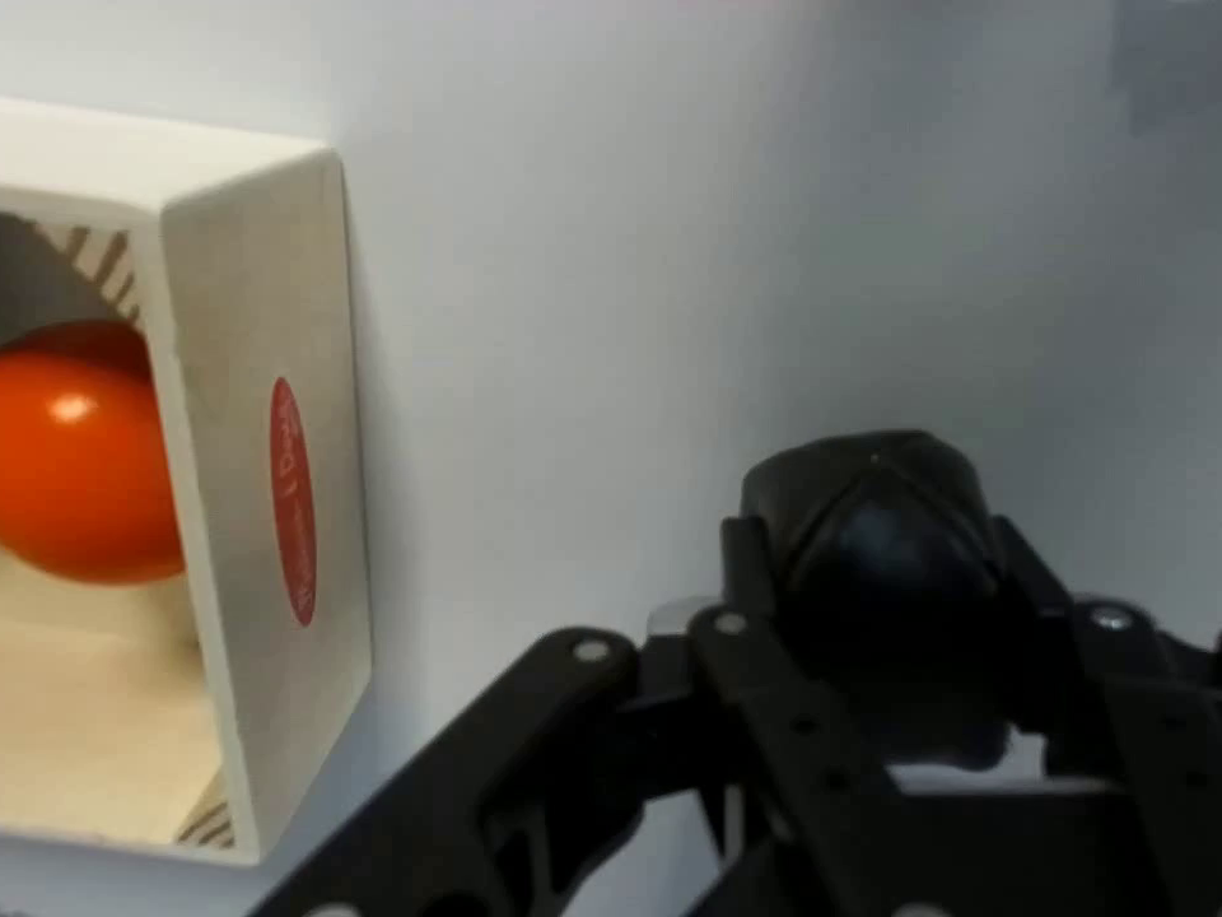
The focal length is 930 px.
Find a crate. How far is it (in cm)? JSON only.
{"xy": [259, 305], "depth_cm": 15.8}
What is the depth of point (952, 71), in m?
0.170
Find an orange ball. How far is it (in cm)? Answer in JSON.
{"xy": [61, 459], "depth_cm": 16.3}
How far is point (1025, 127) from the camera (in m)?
0.173
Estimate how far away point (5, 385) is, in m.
0.165
